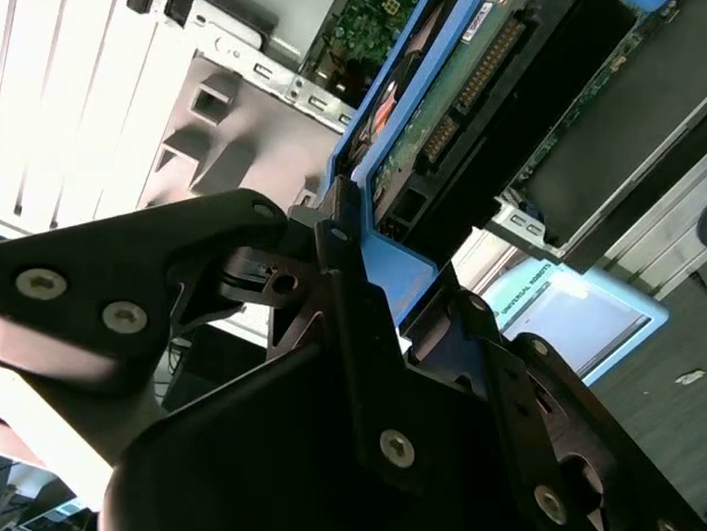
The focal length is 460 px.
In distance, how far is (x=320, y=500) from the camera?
2.47 inches

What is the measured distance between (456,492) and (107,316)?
0.199ft

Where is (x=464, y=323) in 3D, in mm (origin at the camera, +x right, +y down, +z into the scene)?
(29, 15, 119)

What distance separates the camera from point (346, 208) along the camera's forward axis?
14.4 cm

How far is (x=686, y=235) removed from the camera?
530mm

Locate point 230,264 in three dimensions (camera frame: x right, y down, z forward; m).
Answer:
(-0.029, 0.000, 0.106)

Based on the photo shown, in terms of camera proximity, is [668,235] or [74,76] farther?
[668,235]

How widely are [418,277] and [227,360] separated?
1315 mm

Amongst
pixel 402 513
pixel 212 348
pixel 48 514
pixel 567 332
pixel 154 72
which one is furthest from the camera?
pixel 48 514

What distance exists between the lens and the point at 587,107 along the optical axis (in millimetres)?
434

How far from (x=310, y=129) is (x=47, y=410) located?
1.388ft

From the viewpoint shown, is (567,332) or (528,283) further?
(567,332)

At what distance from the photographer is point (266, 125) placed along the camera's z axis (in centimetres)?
45.5

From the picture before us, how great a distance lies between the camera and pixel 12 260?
0.068m

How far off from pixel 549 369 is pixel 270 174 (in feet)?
1.341

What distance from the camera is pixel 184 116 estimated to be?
0.450m

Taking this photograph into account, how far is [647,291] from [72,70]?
2.283ft

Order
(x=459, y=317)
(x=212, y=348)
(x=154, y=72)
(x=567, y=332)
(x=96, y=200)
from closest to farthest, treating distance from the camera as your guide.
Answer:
1. (x=459, y=317)
2. (x=154, y=72)
3. (x=96, y=200)
4. (x=567, y=332)
5. (x=212, y=348)

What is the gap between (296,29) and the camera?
274mm

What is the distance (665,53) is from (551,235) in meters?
0.177

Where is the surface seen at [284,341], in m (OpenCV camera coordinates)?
(-0.016, 0.018, 0.107)

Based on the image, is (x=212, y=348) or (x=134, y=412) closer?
(x=134, y=412)

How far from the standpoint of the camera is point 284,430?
6.9cm
